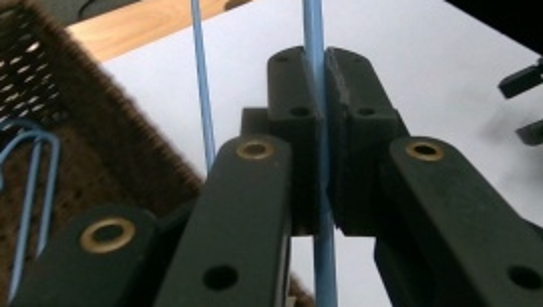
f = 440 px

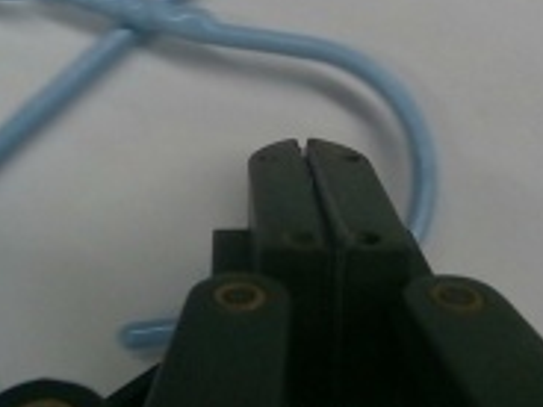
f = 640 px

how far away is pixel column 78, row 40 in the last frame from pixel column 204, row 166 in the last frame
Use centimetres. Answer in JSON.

{"result_cm": 3.5}

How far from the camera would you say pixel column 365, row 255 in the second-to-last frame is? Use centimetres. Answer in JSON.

{"result_cm": 35.0}

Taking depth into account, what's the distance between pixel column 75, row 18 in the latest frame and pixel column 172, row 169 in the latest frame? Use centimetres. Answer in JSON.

{"result_cm": 3.6}

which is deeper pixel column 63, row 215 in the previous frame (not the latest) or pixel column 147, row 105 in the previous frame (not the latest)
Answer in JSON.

{"result": "pixel column 147, row 105 in the previous frame (not the latest)"}

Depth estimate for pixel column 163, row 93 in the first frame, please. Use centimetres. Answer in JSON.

{"result_cm": 43.2}

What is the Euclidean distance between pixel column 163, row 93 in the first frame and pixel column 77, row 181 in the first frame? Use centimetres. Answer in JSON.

{"result_cm": 12.3}

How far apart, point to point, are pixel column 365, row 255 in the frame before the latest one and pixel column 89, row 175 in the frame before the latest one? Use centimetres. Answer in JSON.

{"result_cm": 23.0}

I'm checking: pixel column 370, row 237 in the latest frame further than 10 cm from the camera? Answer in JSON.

{"result": false}

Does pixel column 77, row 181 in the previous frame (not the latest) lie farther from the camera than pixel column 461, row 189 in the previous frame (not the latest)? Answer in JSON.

{"result": true}

